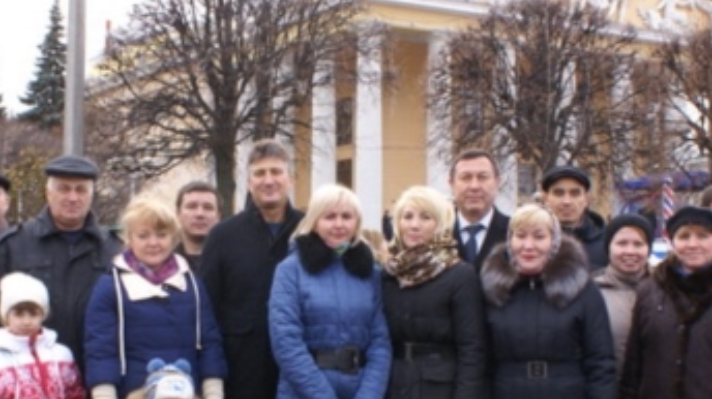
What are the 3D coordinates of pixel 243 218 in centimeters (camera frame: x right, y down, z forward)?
(-56, 9, 560)

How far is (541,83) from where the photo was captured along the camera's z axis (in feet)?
130

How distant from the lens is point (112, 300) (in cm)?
501

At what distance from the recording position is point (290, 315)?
16.3 feet

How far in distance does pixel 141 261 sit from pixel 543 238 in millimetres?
1800

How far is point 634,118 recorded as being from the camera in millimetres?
41718

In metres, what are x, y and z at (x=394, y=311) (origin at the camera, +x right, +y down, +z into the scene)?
(0.17, 0.50, 5.12)

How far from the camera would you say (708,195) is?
814 centimetres

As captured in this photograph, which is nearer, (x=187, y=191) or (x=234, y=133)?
(x=187, y=191)

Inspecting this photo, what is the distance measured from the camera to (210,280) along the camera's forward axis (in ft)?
17.9

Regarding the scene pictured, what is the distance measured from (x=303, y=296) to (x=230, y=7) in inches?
1316

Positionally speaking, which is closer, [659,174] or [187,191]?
[187,191]

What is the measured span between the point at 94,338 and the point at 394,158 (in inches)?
2017

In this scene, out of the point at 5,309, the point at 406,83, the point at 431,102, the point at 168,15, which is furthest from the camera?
the point at 406,83

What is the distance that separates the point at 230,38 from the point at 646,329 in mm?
33186

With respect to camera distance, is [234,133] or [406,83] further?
[406,83]

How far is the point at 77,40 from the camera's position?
12.8 metres

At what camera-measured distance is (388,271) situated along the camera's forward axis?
5.18 m

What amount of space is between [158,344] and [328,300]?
778mm

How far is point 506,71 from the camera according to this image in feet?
133

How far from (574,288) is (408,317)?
74 cm

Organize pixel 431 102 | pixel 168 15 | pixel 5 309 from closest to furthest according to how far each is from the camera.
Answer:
pixel 5 309 → pixel 168 15 → pixel 431 102

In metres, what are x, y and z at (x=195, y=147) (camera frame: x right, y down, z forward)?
(-5.41, -1.74, 38.33)
